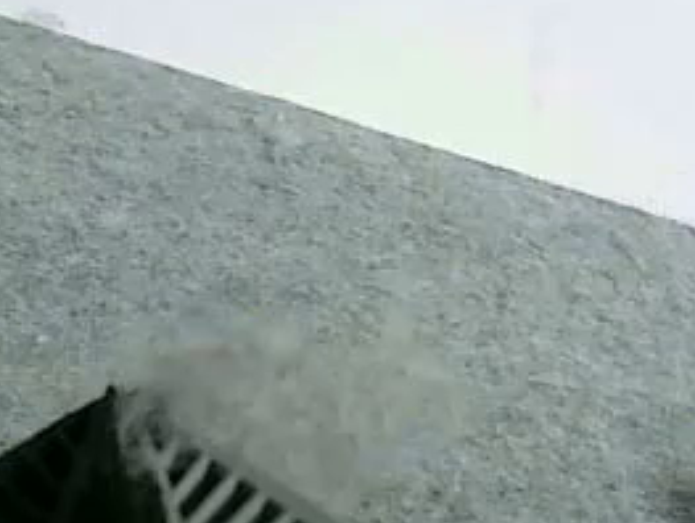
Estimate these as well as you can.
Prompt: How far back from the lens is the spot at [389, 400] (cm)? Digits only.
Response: 34.7

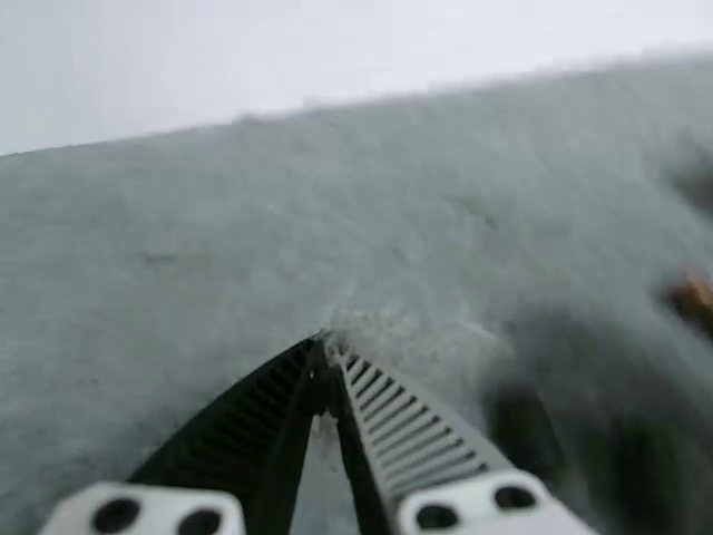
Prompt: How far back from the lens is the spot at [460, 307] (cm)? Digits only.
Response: 25.3

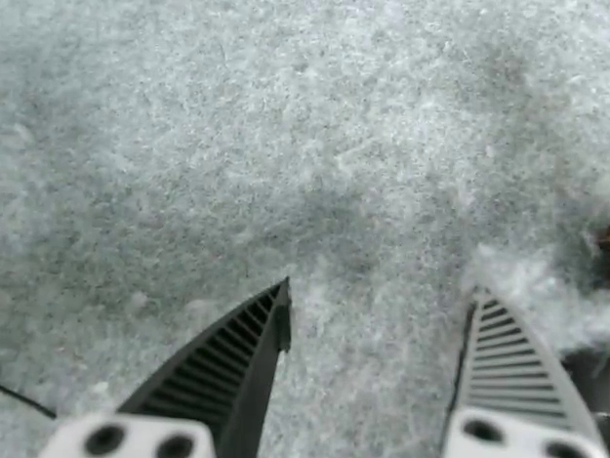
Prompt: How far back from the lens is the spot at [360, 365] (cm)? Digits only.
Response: 16.3

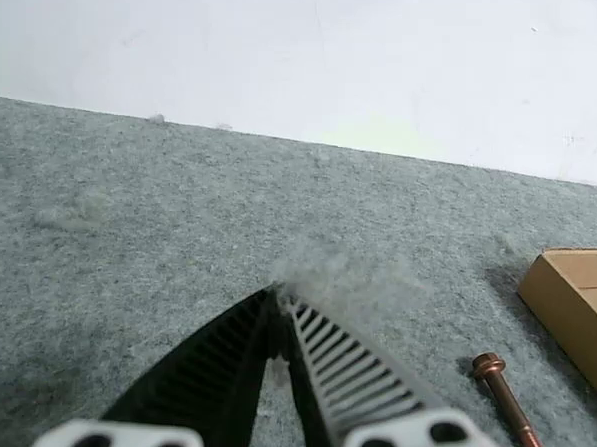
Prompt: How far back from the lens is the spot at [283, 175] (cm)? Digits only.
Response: 39.5

